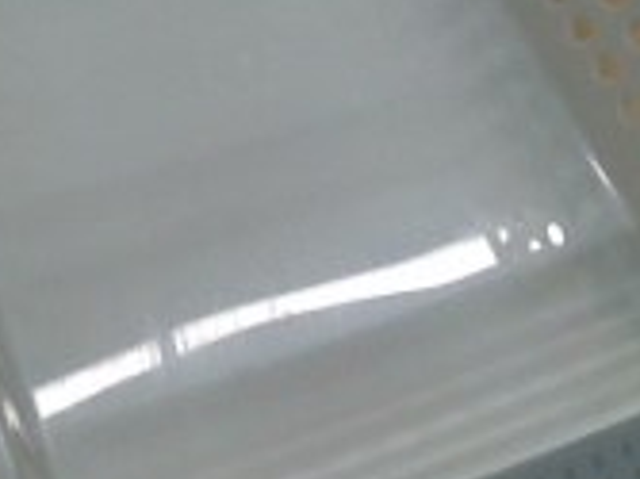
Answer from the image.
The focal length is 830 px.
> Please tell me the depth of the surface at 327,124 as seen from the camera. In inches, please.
About 10 inches.
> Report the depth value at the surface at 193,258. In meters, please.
The camera is 0.23 meters from the surface at 193,258.
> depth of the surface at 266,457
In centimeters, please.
It's about 21 centimeters away.
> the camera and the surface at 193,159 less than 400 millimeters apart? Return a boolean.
true
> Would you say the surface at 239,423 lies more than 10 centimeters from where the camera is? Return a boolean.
true
